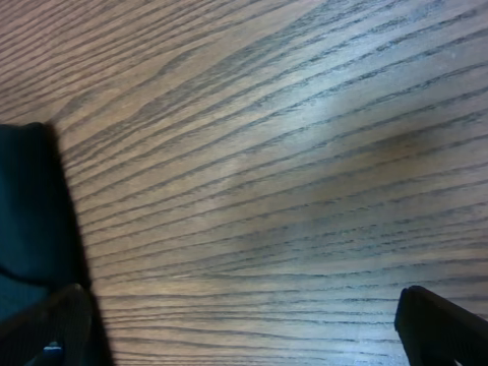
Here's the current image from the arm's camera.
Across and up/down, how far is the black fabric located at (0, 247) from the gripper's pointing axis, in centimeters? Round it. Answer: left by 15, down by 5
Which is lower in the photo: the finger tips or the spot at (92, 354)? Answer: The spot at (92, 354)
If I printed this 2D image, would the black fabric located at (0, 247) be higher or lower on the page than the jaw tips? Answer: Higher
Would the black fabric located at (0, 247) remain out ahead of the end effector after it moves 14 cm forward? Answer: No
